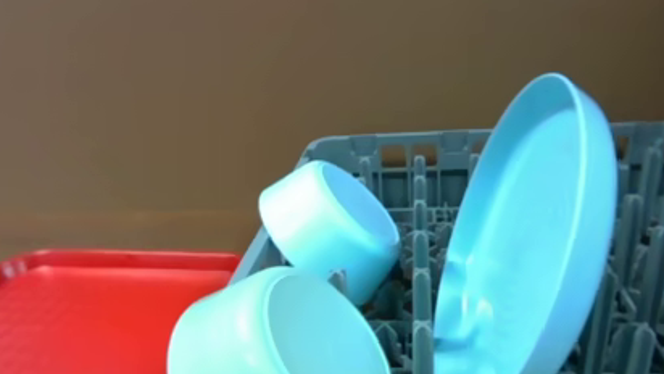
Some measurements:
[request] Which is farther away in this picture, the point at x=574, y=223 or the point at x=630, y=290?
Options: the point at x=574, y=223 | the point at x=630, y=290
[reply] the point at x=630, y=290
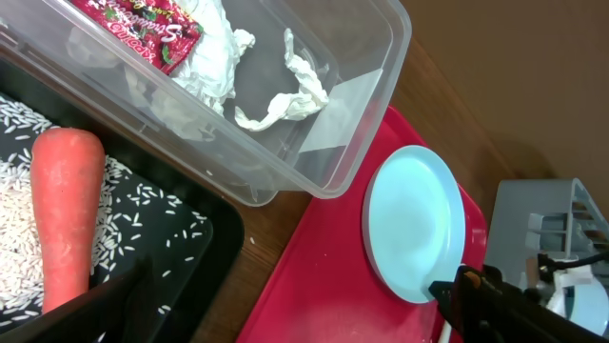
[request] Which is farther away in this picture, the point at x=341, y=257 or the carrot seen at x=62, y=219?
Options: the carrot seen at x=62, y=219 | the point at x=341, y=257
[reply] the point at x=341, y=257
